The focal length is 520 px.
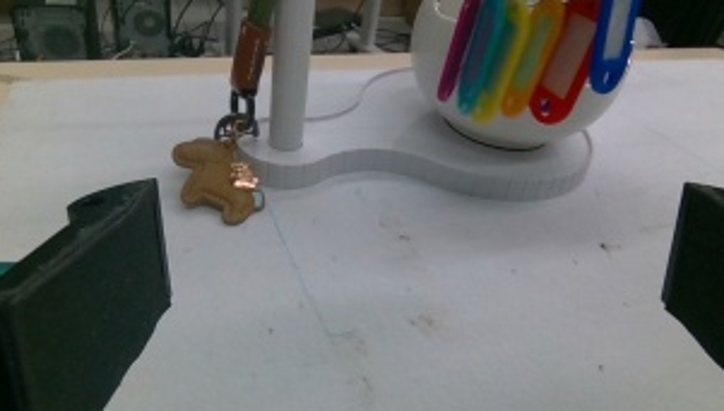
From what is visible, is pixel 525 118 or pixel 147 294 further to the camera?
pixel 525 118

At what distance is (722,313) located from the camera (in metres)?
0.08

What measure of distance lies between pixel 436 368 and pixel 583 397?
0.06m

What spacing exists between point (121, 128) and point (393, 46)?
2.15 meters

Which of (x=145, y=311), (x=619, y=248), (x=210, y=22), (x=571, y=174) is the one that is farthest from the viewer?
(x=210, y=22)

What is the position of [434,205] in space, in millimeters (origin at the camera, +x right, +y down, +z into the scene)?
(41, 0, 299)

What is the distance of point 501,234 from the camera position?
28.7 cm

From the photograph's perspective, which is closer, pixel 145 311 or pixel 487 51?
pixel 145 311

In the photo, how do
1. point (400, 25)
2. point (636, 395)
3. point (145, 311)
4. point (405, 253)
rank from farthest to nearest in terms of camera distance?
point (400, 25) → point (405, 253) → point (636, 395) → point (145, 311)

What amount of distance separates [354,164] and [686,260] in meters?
0.24

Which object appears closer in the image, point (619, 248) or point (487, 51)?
point (487, 51)

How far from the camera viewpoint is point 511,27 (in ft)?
0.57

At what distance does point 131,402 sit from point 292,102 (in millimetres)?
166

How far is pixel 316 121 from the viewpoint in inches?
13.05

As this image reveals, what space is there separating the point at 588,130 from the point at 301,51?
25.4 cm

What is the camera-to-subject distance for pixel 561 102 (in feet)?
0.60

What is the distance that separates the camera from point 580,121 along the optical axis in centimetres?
30.5

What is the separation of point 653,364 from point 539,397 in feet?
0.20

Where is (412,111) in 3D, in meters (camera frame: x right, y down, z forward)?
(0.035, -0.066, 0.362)

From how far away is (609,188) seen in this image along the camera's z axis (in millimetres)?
343

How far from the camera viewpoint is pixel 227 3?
1.74 meters

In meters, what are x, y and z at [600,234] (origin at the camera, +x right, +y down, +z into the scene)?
(0.137, 0.016, 0.300)

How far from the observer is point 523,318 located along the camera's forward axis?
0.784 ft
